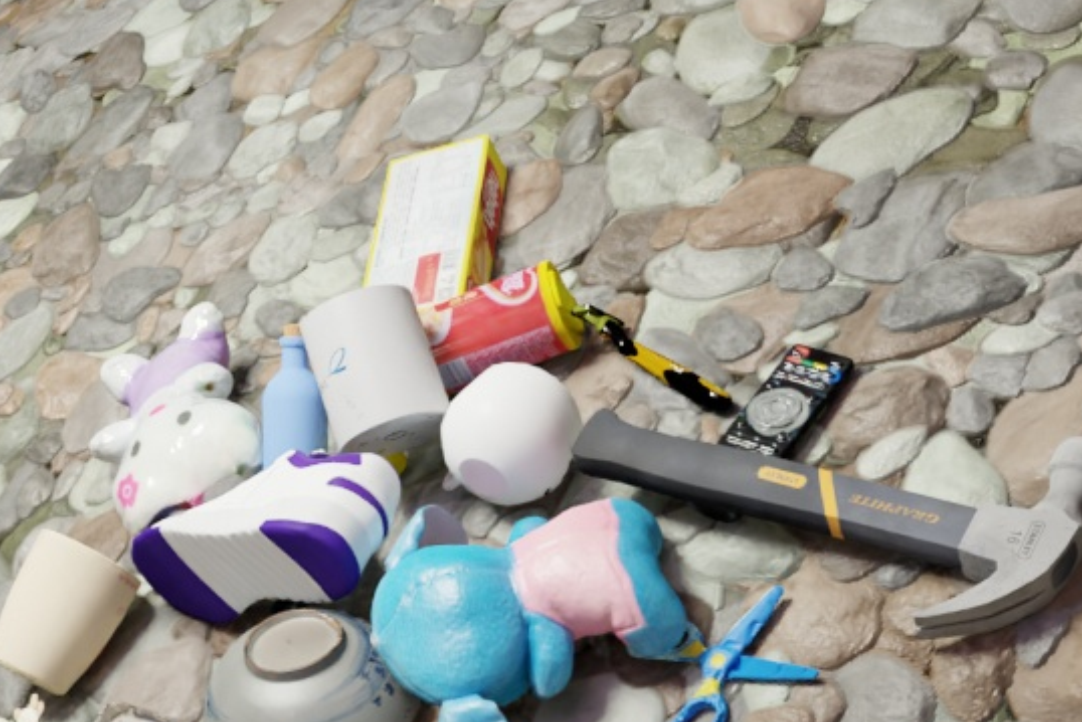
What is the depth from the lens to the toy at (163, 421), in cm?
143.7
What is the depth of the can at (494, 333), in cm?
134.1
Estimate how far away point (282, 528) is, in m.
1.246
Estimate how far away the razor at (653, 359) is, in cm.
126.6
